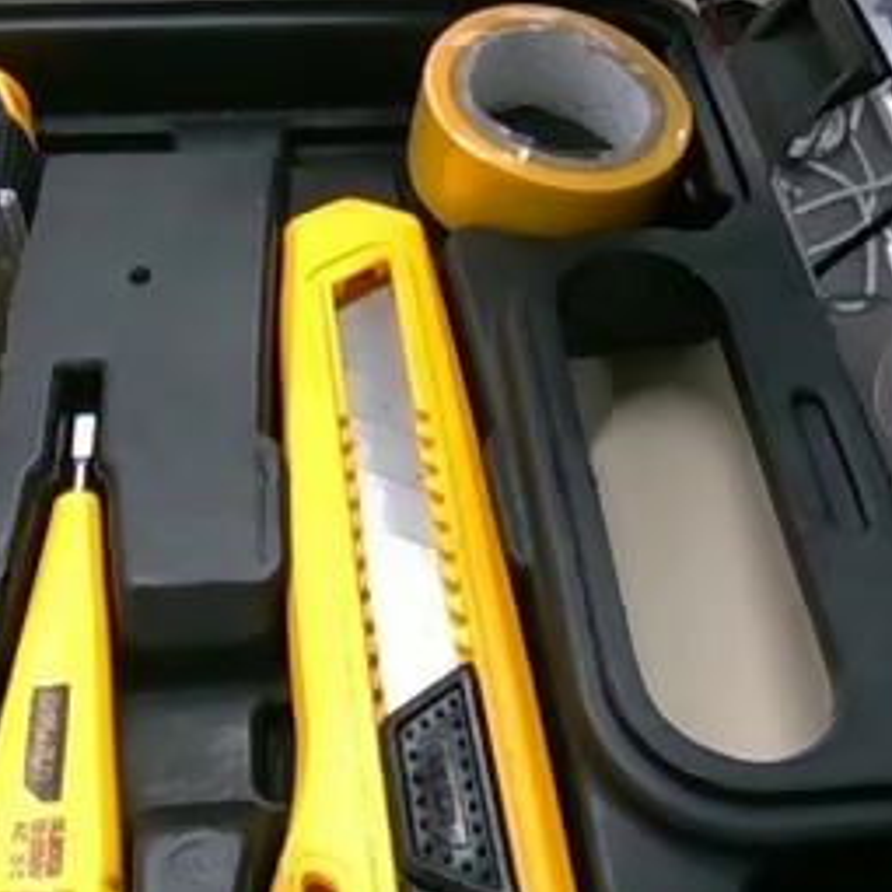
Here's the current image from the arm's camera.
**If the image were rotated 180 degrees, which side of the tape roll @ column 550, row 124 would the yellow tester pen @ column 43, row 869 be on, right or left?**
Right.

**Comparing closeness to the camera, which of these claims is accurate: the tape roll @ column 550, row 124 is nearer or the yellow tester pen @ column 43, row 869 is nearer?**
The yellow tester pen is nearer.

